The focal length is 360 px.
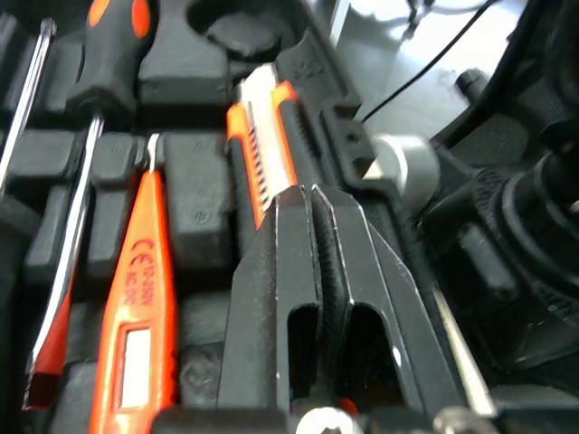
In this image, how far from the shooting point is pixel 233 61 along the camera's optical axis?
169 millimetres

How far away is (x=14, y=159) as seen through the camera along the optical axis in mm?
105

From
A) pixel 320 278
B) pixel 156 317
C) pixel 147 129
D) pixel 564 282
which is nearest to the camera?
pixel 320 278

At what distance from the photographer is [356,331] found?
62 millimetres

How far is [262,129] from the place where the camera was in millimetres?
128

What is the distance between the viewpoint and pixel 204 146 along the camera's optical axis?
0.122 m

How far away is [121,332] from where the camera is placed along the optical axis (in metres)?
0.084

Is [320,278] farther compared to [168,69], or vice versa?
[168,69]

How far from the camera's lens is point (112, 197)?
4.15 inches

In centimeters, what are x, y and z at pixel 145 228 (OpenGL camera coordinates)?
(-4.1, -0.3, -10.1)

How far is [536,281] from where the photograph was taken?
8.10 inches

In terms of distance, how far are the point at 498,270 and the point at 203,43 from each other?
0.689 feet

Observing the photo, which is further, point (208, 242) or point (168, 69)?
point (168, 69)

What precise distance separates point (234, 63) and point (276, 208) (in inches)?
4.63

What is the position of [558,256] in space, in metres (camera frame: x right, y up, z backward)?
(0.151, -0.022, -0.197)

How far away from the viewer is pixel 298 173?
0.111 m

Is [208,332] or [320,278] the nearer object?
[320,278]

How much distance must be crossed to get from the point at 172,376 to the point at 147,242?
0.119 ft

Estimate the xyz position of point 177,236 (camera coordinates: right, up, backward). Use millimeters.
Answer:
(-31, -5, -100)

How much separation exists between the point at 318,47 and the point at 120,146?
9.9cm

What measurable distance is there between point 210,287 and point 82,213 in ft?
0.141

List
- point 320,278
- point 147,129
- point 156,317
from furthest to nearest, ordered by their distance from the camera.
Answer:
point 147,129 > point 156,317 > point 320,278

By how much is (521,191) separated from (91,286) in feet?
0.761
